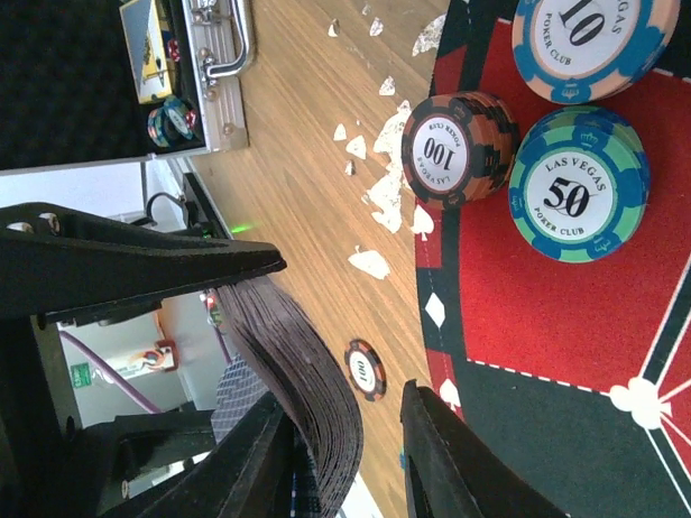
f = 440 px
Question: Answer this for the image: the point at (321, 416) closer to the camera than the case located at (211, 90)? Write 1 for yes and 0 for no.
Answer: 1

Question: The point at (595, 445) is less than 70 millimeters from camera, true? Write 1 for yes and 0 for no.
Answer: 0

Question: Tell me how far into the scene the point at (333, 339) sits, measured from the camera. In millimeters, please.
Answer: around 303 millimeters

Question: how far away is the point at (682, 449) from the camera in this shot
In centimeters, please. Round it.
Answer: around 13 centimeters

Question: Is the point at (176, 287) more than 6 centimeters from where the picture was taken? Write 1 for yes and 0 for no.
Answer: 1

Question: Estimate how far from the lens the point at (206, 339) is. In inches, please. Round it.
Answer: around 24 inches

